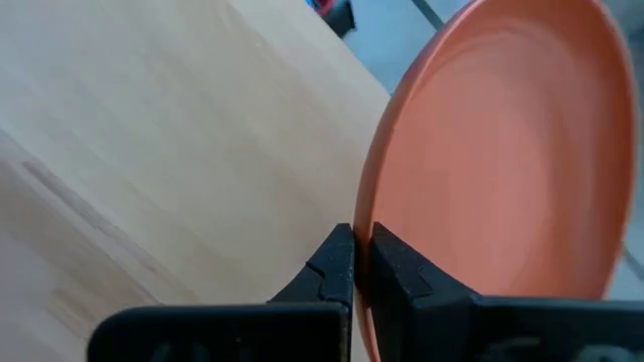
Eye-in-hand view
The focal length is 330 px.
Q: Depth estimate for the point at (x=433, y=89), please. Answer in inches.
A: 5
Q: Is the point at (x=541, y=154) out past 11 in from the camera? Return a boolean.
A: false
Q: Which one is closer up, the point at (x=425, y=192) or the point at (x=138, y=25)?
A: point at (x=425, y=192)
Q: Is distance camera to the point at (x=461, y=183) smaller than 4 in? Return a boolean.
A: false
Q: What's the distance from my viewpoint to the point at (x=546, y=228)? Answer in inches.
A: 7
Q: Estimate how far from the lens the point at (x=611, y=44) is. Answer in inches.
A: 6
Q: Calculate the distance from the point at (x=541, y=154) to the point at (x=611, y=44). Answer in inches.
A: 2
